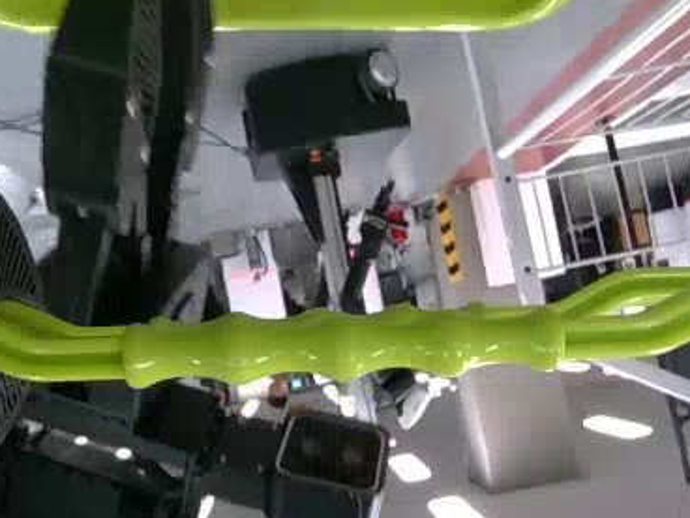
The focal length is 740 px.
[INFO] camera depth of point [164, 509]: 31.7 centimetres
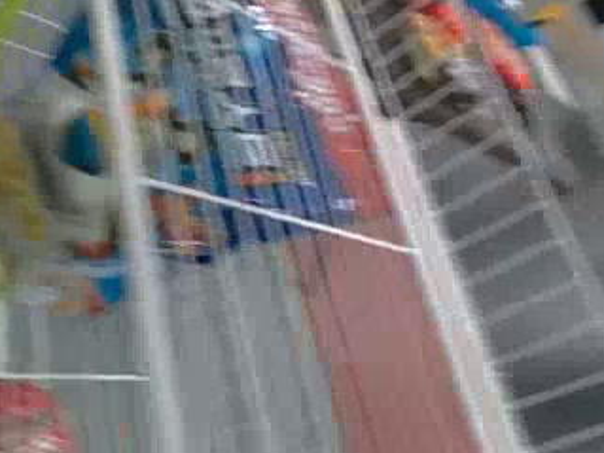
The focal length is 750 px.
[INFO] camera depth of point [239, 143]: 52.2 centimetres
